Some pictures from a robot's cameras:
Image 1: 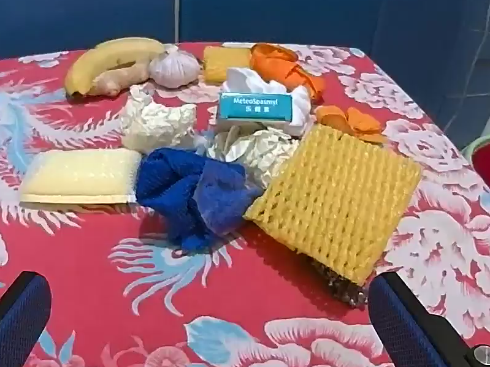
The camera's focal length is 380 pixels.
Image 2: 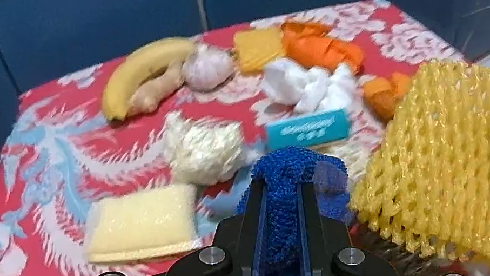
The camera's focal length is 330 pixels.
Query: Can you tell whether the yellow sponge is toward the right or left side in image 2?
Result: left
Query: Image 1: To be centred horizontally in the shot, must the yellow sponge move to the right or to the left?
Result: left
